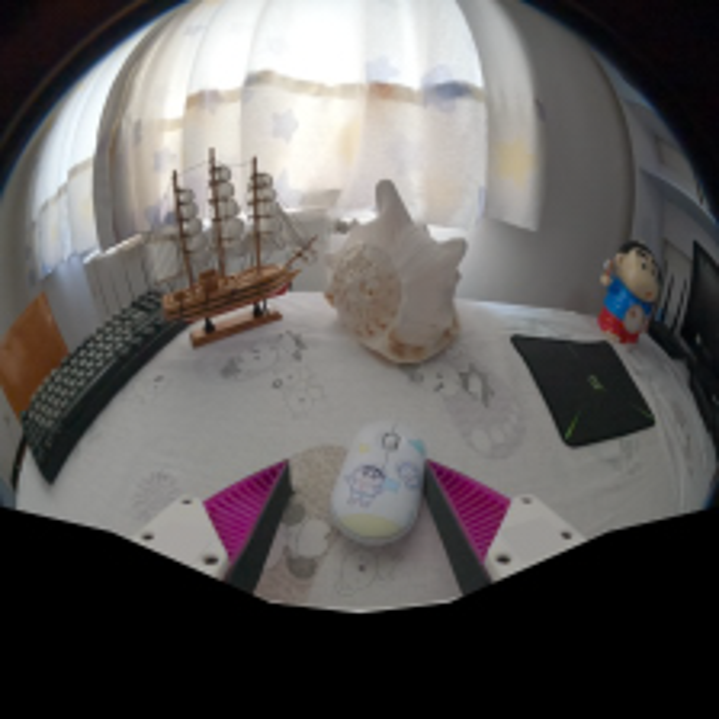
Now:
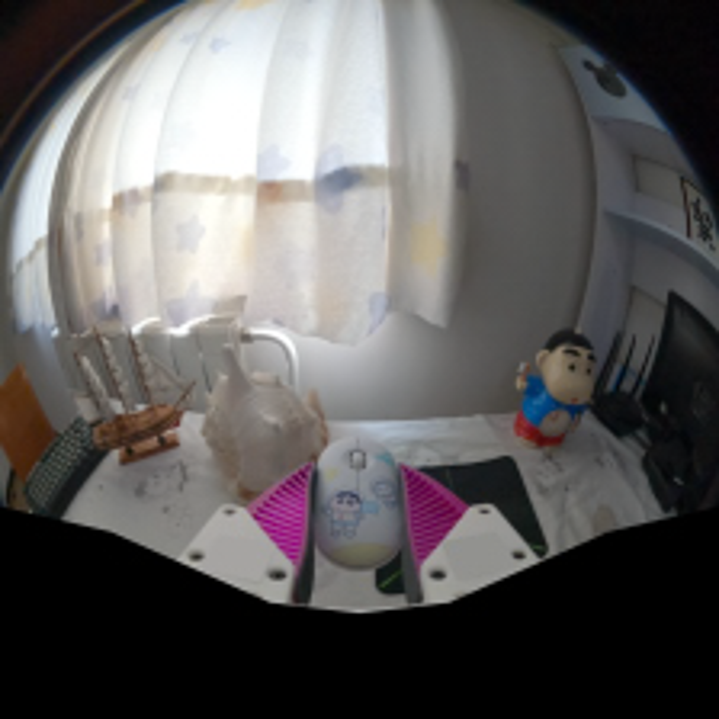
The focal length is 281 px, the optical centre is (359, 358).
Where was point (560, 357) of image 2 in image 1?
[634, 257]
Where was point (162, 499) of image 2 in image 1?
[268, 372]
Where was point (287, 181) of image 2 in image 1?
[397, 85]
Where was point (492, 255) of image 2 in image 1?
[560, 182]
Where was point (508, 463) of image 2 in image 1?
[606, 347]
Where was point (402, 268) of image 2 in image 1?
[493, 176]
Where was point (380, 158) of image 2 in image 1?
[479, 83]
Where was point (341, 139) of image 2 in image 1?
[448, 63]
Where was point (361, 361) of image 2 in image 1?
hidden
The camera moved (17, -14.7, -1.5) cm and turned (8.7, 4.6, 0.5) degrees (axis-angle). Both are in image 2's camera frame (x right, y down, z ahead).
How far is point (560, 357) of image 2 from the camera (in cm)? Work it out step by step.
Same point in image 1: (634, 257)
Lens distortion: too large to triangulate
Depth: about 37.4 cm
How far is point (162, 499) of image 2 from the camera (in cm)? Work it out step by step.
Same point in image 1: (268, 372)
Lens distortion: too large to triangulate
Depth: about 29.2 cm
